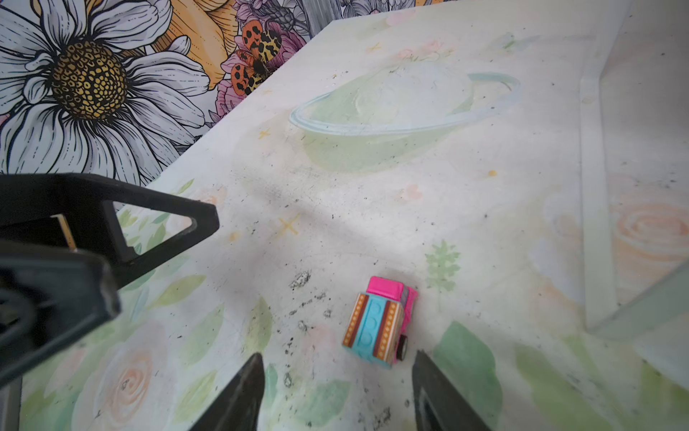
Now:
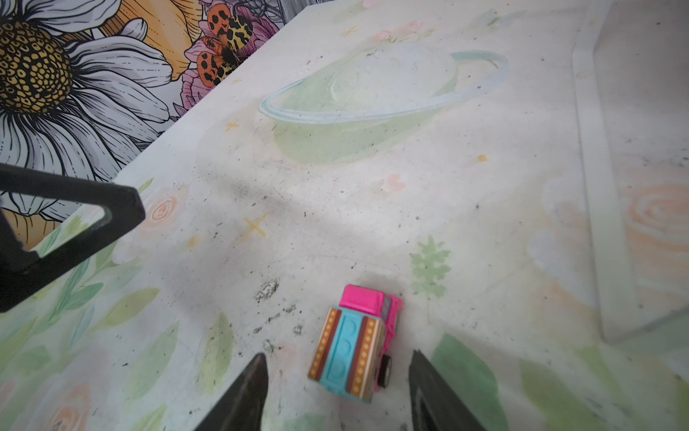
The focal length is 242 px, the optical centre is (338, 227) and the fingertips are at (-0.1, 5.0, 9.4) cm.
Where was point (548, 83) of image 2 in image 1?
[556, 106]
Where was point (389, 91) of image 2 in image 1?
[410, 107]
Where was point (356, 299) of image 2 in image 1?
[380, 287]
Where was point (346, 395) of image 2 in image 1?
[373, 359]
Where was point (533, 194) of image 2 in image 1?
[535, 207]
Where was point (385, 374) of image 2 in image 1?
[402, 350]
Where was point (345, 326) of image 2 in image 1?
[372, 307]
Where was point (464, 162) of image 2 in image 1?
[475, 176]
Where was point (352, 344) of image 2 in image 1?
[378, 321]
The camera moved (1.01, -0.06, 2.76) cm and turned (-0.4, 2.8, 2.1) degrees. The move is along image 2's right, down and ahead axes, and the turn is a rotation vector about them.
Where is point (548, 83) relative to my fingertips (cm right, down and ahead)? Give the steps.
Match in image 1: (556, 106)
Lens distortion: small
With the camera's turn undone = (556, 106) rotated by (0.4, -2.8, -2.1) degrees = (532, 101)
Parallax in y = 101 - 83 = 18 px
Pixels from centre = 101 - 227 = -126 px
Depth = (focal length × move down - pixels from centre × move ahead) / parallax = (242 × (-0.06) - (-126) × 2.76) / 18 = (-14.52 - (-347.76)) / 18 = 333.24 / 18 = 18.5 cm
Right of the camera ≈ 16.1 cm
Down from the camera ≈ -10.3 cm
From the fingertips = (right, down, depth) - fingertips = (16.1, -10.3, 18.5) - (-0.1, 5.0, 9.4) = (16.2, -15.3, 9.1) cm
Between the fingers? no
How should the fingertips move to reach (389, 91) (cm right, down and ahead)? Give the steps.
Match in image 1: (410, 107)
Lens distortion: small
With the camera's turn undone = (410, 107) rotated by (0.4, -2.8, -2.1) degrees = (393, 104)
Parallax in y = 104 - 91 = 13 px
Pixels from centre = 104 - 227 = -123 px
Depth = (focal length × move down - pixels from centre × move ahead) / parallax = (242 × (-0.06) - (-123) × 2.76) / 13 = (-14.52 - (-339.48)) / 13 = 324.96 / 13 = 25.0 cm
Right of the camera ≈ 5.3 cm
Down from the camera ≈ -13.3 cm
From the fingertips = (right, down, depth) - fingertips = (5.3, -13.3, 25.0) - (-0.1, 5.0, 9.4) = (5.4, -18.3, 15.6) cm
Between the fingers? no
